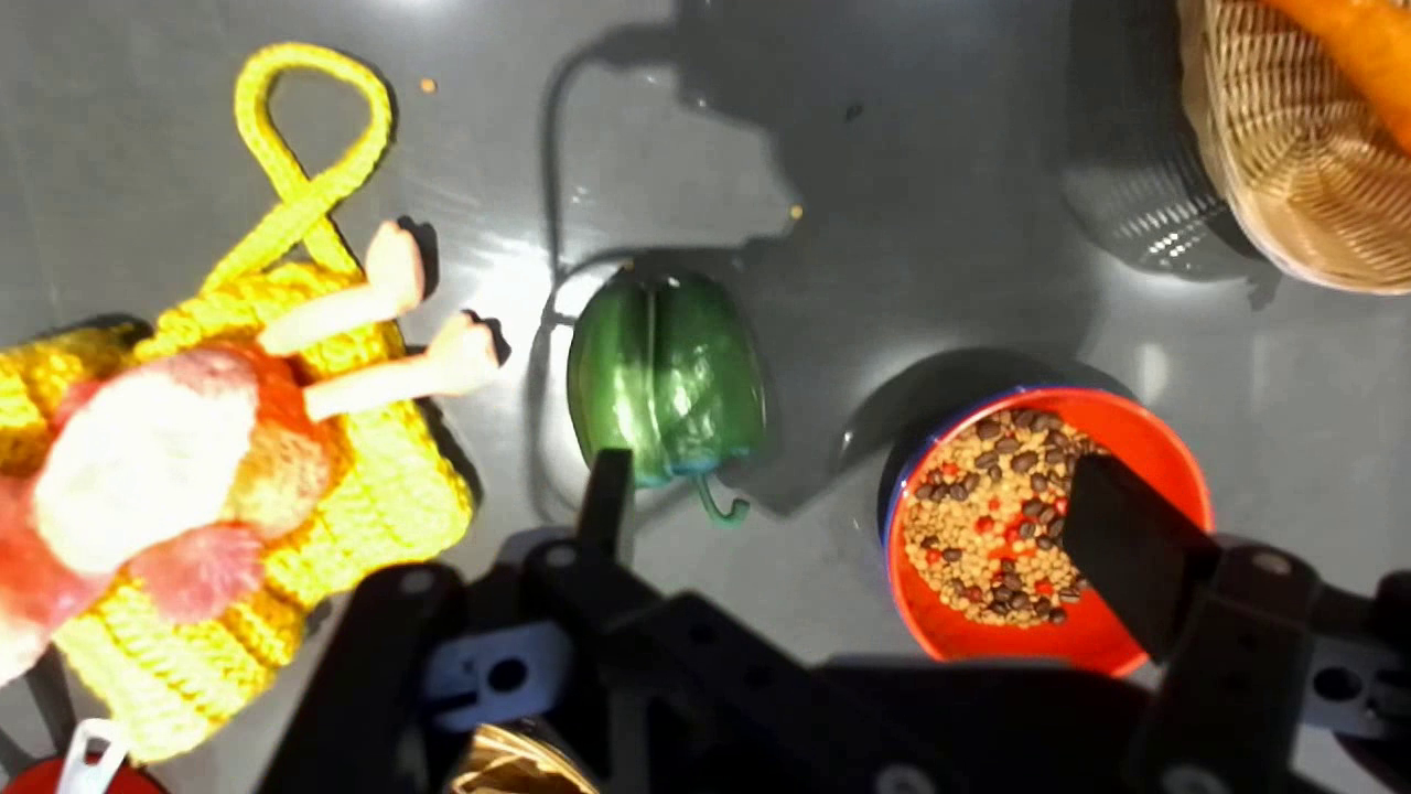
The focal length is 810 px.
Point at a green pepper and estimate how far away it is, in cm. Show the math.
Position in the image: (666, 375)
Opposite edges: (642, 276), (682, 478)
Apparent size = sqrt((682 - 642)^2 + (478 - 276)^2) = 206 px
Actual size ≈ 7.9 cm
Distance = focal length * actual size / apparent size = 810 * 7.9 / 206 = 31.1 cm
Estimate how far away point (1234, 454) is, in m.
0.40
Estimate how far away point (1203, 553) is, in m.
0.12
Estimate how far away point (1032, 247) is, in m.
0.38
